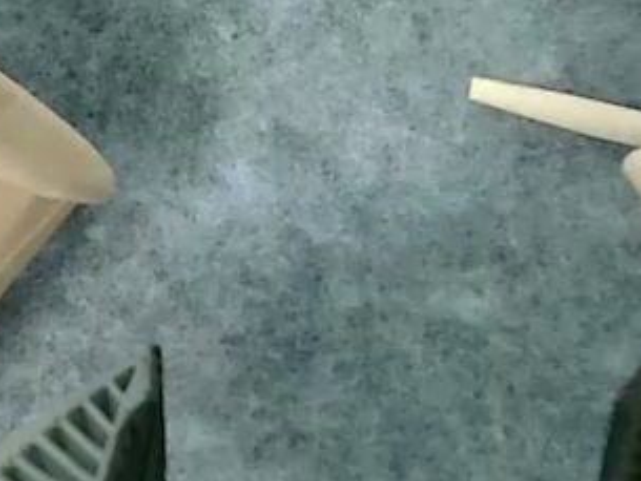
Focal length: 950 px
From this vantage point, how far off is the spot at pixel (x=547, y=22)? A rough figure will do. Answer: 6 inches
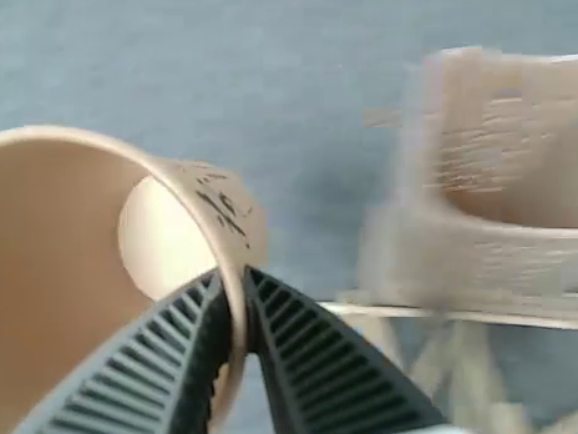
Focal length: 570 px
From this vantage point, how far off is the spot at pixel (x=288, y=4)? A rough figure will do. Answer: 18 inches
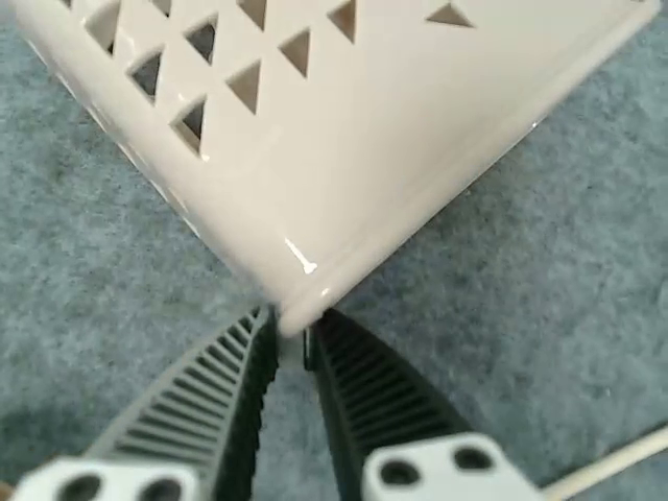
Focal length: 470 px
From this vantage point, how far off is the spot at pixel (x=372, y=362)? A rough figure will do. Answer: 4 inches
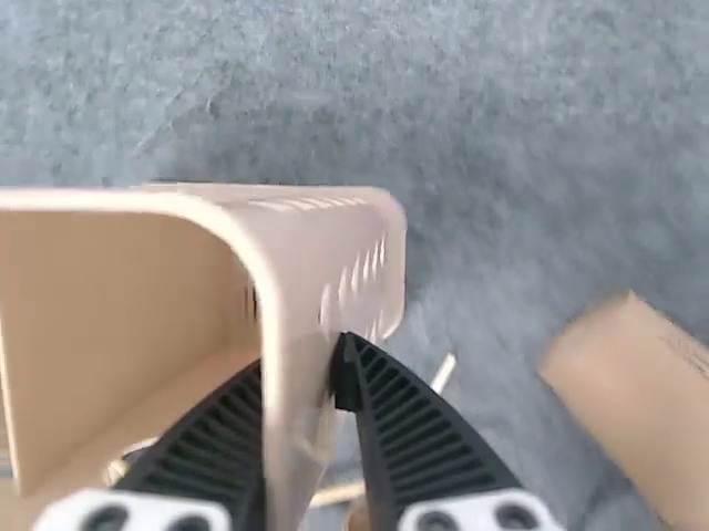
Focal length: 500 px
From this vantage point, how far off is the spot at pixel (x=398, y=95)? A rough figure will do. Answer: 10 inches
